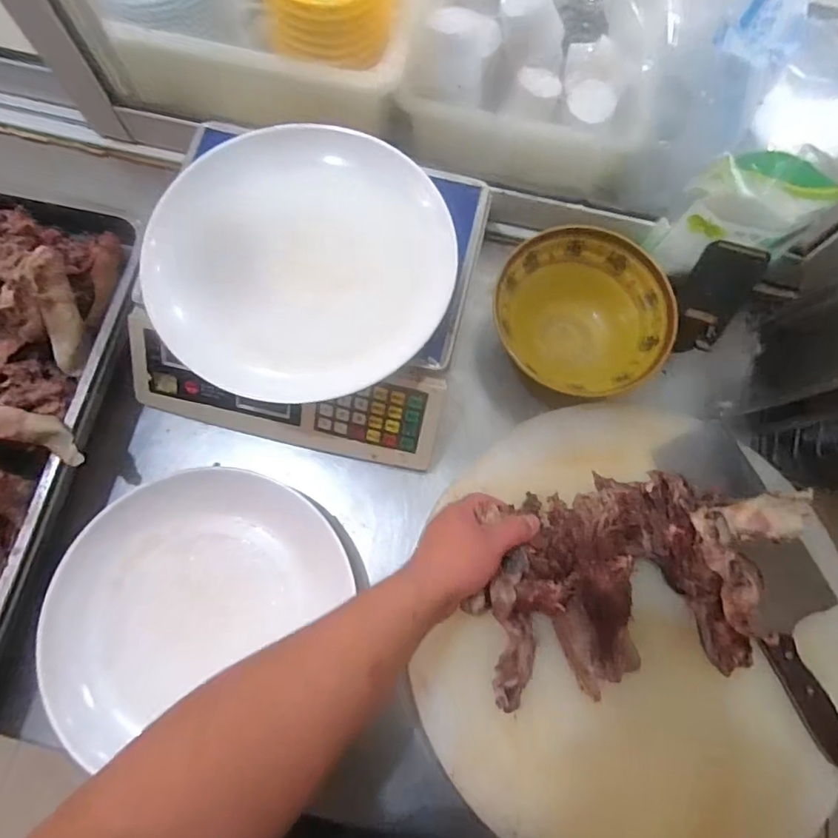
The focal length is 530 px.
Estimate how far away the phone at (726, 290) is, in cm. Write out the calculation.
Edge pixels: (756, 248), (673, 351)
Real size parallel to the image plane: about 14.1 cm
Apparent size = sqrt((756 - 673)^2 + (351 - 248)^2) = 132 px
Depth = focal length * real size / apparent size = 530 * 14.1 / 132 = 56.6 cm
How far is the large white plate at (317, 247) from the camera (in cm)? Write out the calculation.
Edge pixels: (138, 268), (457, 268)
Real size parallel to the image plane: about 30.2 cm
Apparent size = 457 - 138 = 319 px
Depth = focal length * real size / apparent size = 530 * 30.2 / 319 = 50.2 cm
